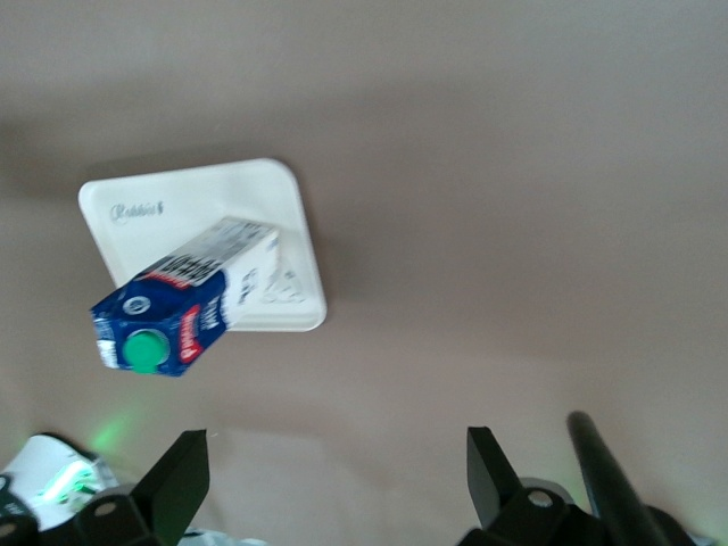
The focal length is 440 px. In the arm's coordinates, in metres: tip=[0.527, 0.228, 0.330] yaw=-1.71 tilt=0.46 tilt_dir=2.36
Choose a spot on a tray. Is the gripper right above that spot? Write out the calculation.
Tray: at (199, 199)
Going straight down, the gripper lands at: (445, 188)
Gap right in the image ≈ -0.283 m
Gap up in the image ≈ -0.029 m
Image right, in the arm's axes = (cos(yaw), sin(yaw)) = (cos(-1.71), sin(-1.71)) = (-0.139, -0.990)
Image up, in the arm's axes = (-sin(yaw), cos(yaw)) = (0.990, -0.139)
Move = gap right * image right + gap up * image up = -0.283 * (-0.139, -0.990) + (-0.029) * (0.990, -0.139) = (0.011, 0.284) m
Target = tip + move = (0.527, 0.228) + (0.011, 0.284) = (0.538, 0.512) m
Distance to move = sqrt(0.011^2 + 0.284^2) = 0.284 m
Lined up (within 0.02 m)? 0.284 >= 0.02, so no
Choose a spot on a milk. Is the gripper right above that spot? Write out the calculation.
Milk: at (188, 308)
Going straight down, the gripper lands at: (445, 188)
Gap right in the image ≈ -0.190 m
Gap up in the image ≈ -0.066 m
Image right, in the arm's axes = (cos(yaw), sin(yaw)) = (cos(-1.71), sin(-1.71)) = (-0.139, -0.990)
Image up, in the arm's axes = (-sin(yaw), cos(yaw)) = (0.990, -0.139)
Move = gap right * image right + gap up * image up = -0.190 * (-0.139, -0.990) + (-0.066) * (0.990, -0.139) = (-0.039, 0.197) m
Target = tip + move = (0.527, 0.228) + (-0.039, 0.197) = (0.488, 0.425) m
Distance to move = sqrt((-0.039)^2 + 0.197^2) = 0.201 m
Lined up (within 0.02 m)? 0.201 >= 0.02, so no
